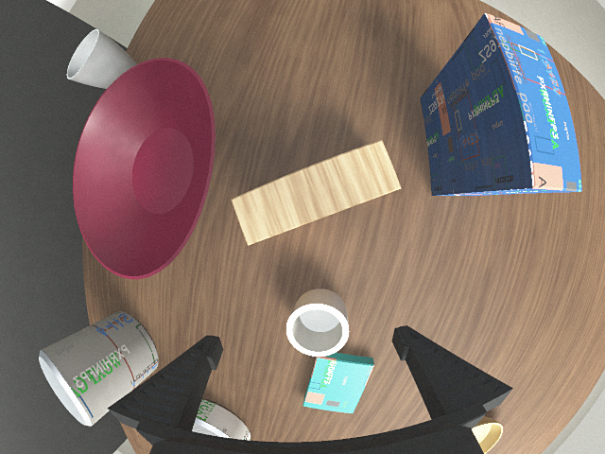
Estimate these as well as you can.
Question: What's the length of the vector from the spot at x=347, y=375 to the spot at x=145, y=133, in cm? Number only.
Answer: 24.5

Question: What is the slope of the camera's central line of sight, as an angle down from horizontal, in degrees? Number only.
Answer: 80

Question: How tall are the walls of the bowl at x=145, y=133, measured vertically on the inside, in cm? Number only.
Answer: 4.0

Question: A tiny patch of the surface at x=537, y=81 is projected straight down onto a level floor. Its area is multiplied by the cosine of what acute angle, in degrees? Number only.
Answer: 0

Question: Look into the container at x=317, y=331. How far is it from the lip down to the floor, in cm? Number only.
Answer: 2.4

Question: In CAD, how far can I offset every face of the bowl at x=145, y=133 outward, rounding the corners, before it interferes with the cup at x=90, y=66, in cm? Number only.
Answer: 2.9

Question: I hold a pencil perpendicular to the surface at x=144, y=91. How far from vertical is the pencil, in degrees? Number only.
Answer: 47

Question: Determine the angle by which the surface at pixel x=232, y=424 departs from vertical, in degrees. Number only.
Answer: 0

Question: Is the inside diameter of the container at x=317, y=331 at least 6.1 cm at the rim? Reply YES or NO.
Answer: NO

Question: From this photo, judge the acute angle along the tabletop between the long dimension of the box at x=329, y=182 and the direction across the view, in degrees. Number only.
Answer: 21

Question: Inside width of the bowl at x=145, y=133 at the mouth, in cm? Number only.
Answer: 14.4

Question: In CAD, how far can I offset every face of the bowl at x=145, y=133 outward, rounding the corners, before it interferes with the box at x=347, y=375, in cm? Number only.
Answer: 11.3

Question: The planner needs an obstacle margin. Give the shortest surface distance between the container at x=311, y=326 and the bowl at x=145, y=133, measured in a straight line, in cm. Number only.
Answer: 7.1

